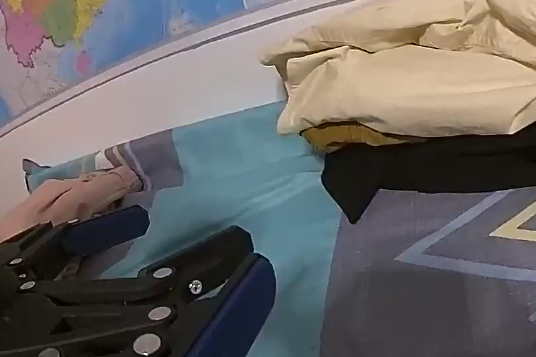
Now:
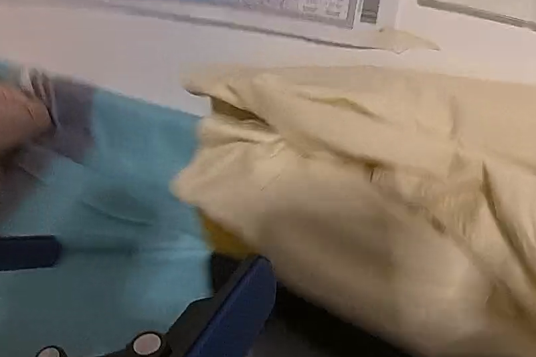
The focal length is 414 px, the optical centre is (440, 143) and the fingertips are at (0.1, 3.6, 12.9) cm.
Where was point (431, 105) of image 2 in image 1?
out of view
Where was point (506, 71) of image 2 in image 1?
out of view
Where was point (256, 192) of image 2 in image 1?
[345, 83]
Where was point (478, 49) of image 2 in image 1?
out of view
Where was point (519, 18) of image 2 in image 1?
out of view
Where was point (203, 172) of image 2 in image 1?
[301, 99]
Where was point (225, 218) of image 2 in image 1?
[328, 115]
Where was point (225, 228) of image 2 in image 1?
[330, 121]
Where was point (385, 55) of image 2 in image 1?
out of view
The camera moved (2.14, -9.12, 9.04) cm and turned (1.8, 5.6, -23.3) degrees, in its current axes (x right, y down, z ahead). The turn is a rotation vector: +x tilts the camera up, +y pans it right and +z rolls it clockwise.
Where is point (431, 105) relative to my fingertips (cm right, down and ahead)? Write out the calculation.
In image 1: out of view, so can't triangulate
Estimated depth ≈ 22.4 cm
Right of the camera = (x - centre x) · depth / focal length = (431 - 440) · 22.4 / 414 = -0.5 cm
Down from the camera = (y - centre y) · depth / focal length = (105 - 143) · 22.4 / 414 = -2.1 cm
Offset = (right, down, depth) - fingertips = (-0.5, -2.1, 22.4) - (0.1, 3.6, 12.9) = (-0.6, -5.7, 9.5) cm
Is that point where the fingertips would close? no
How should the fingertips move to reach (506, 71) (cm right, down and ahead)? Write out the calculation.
In image 1: out of view, so can't triangulate
Estimated depth ≈ 31.9 cm
Right of the camera = (x - centre x) · depth / focal length = (506 - 440) · 31.9 / 414 = 5.1 cm
Down from the camera = (y - centre y) · depth / focal length = (71 - 143) · 31.9 / 414 = -5.5 cm
Offset = (right, down, depth) - fingertips = (5.1, -5.5, 31.9) - (0.1, 3.6, 12.9) = (5.0, -9.1, 19.0) cm
Is that point where the fingertips would close? no
